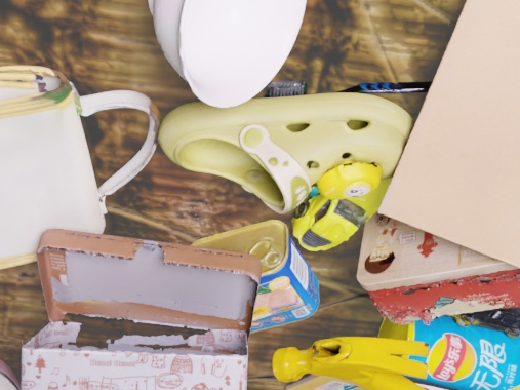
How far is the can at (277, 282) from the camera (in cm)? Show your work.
Endpoints: (234, 229), (291, 322)
Actual span ≈ 9.6 cm
Span in pixels = √((291 − 234)² + (322 − 229)²) = 109 px
Focal length ≈ 940 px
Distance from the camera = focal length × actual span / span in pixels = 940 × 9.6 / 109 = 82.8 cm
